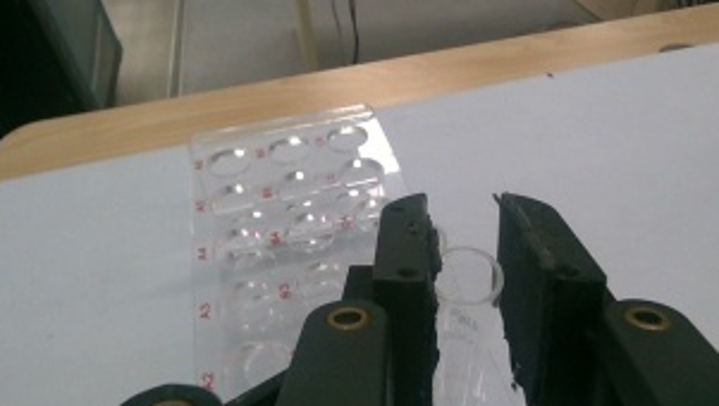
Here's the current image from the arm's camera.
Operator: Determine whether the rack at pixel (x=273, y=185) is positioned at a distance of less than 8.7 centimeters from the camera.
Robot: no
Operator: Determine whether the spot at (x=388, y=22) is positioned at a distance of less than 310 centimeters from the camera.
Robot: yes
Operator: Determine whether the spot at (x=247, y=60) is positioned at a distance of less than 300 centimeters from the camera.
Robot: yes
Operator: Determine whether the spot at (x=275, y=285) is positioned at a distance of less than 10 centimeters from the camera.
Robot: no
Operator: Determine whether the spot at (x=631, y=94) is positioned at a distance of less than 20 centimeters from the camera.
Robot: no
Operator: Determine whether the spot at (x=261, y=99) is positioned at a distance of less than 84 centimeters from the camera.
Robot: yes
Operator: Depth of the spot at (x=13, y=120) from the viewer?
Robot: 119.3 centimeters
